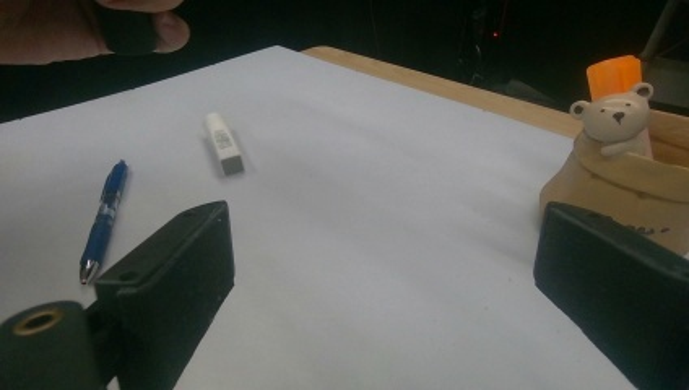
<question>does the worktop at 366,244 sit further than 0.5 meters away from the lens
Answer in JSON.</question>
<answer>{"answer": false}</answer>
<question>I wonder if the surface at 437,41 is further away from the camera than the bear at 613,114. Answer in JSON.</question>
<answer>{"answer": true}</answer>
<question>need distance the surface at 288,343 to the worktop at 366,244
Answer in meters. Answer in JSON.</question>
<answer>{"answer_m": 0.08}</answer>
<question>What's the distance to the surface at 288,343 from the camera position, in meters? Answer in JSON.</question>
<answer>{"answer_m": 0.19}</answer>
